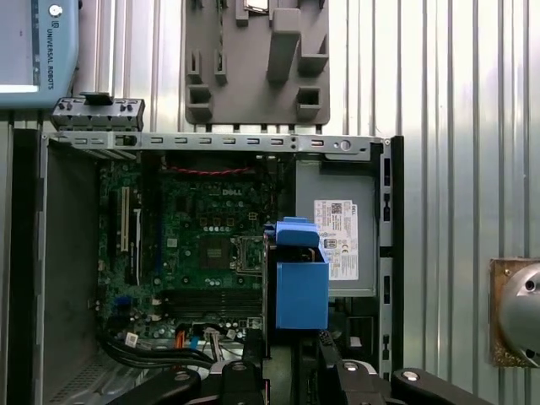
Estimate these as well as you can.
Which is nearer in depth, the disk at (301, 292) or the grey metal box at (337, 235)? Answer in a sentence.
When the disk at (301, 292) and the grey metal box at (337, 235) are compared by distance to the camera, the closer is the disk.
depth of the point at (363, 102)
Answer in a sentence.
The point at (363, 102) has a depth from the camera of 49.0 centimeters.
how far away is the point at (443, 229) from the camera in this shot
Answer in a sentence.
The point at (443, 229) sits 49.0 centimeters from the camera.
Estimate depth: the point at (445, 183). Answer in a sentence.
The point at (445, 183) appears at a camera distance of 49.2 centimeters.
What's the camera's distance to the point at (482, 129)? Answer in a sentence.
From where the picture was taken, the point at (482, 129) is about 49.6 centimeters away.
